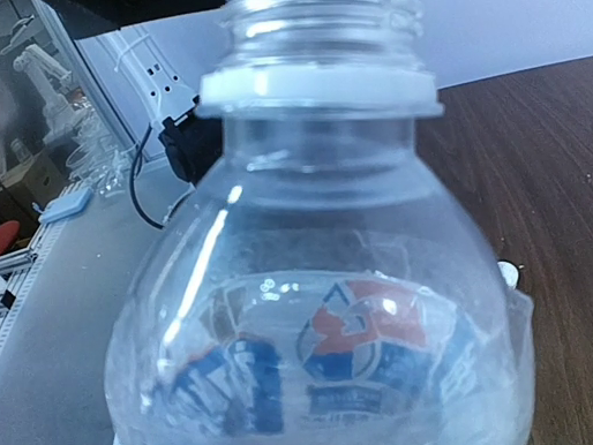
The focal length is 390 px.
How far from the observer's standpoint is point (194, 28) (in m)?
0.586

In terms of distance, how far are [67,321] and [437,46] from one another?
72.2 cm

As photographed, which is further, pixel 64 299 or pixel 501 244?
pixel 64 299

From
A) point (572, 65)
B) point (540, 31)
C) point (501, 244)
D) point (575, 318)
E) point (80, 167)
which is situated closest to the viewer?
point (575, 318)

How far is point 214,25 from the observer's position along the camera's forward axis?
0.583 metres

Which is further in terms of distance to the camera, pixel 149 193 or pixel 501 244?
pixel 149 193

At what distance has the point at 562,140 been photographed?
1.307 feet

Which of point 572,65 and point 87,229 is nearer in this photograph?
point 572,65

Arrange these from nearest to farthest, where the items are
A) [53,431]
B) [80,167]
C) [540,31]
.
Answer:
[53,431], [540,31], [80,167]

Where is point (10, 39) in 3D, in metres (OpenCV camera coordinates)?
(-0.651, -0.393, 0.651)

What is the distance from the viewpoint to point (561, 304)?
0.275 meters

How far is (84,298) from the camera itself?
1.714 ft

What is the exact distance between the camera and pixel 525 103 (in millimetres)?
473

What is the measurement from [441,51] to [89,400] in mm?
717

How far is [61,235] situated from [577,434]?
840mm

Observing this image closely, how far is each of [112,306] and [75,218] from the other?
0.335 metres

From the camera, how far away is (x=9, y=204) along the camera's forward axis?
215.3 centimetres

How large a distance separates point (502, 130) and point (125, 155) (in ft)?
2.271

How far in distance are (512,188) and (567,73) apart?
29.8 centimetres

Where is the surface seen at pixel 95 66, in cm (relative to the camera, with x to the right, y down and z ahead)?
(-37.5, -27.9, 61.6)

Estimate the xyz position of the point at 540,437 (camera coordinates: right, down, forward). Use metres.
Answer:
(0.171, 0.158, 0.214)

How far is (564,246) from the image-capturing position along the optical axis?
1.013 feet

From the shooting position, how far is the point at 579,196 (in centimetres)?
33.6
